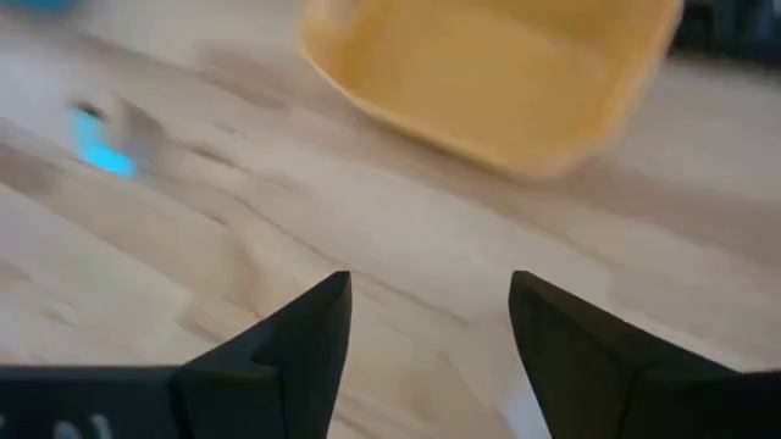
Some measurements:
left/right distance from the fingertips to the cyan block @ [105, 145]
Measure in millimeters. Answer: 201 mm to the left, roughly.
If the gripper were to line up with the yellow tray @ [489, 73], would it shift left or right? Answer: Right, no doubt.
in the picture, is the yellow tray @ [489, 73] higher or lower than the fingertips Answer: The yellow tray @ [489, 73] is higher in the picture.
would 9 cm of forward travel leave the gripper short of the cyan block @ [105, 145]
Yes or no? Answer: yes
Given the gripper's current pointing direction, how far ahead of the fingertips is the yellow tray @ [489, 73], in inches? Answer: Around 5.7 in to go.
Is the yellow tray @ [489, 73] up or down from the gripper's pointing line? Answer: It's up.
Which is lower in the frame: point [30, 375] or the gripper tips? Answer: In the frame, point [30, 375] appears lower than the gripper tips.
